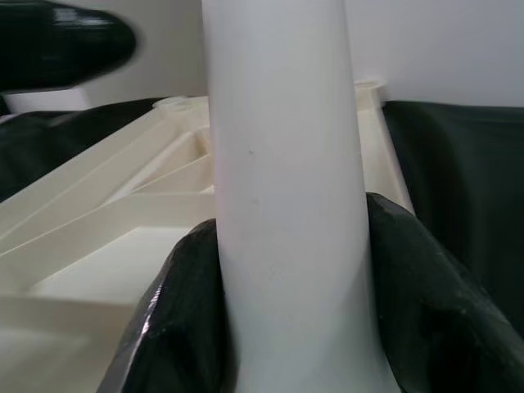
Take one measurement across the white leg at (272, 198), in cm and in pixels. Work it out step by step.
True span: about 3.3 cm
Opposite edges: (218, 205), (362, 187)
Apparent span = sqrt((362 - 218)^2 + (205 - 187)^2) = 145 px
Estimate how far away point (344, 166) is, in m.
0.07
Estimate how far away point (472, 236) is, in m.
0.22
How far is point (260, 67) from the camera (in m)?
0.07
